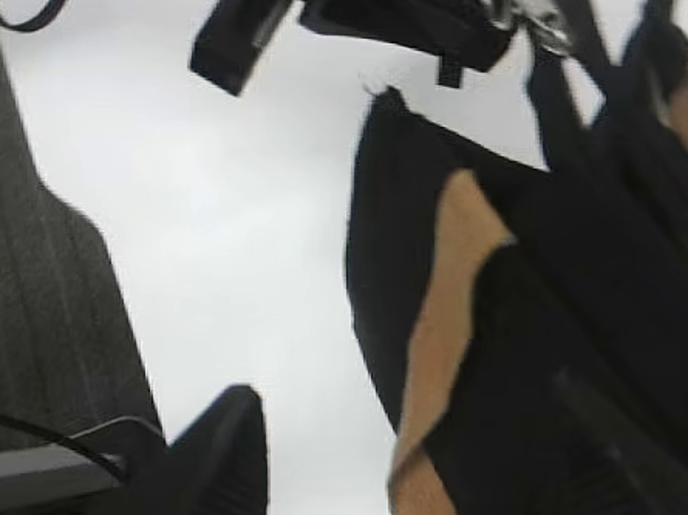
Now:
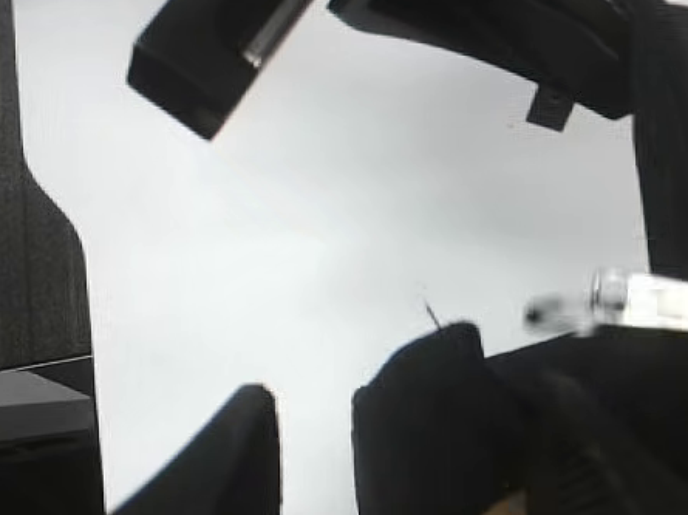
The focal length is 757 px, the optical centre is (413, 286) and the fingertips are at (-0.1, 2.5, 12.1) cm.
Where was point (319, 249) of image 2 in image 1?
[298, 212]
